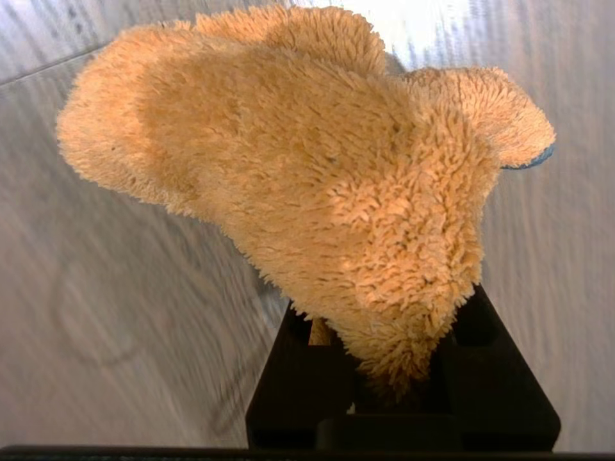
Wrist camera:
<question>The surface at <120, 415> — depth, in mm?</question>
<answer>about 314 millimeters</answer>
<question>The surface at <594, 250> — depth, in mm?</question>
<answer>about 268 millimeters</answer>
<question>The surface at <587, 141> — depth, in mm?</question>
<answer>about 235 millimeters</answer>
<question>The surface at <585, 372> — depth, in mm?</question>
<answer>about 319 millimeters</answer>
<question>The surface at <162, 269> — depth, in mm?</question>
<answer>about 261 millimeters</answer>
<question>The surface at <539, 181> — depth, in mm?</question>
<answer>about 245 millimeters</answer>
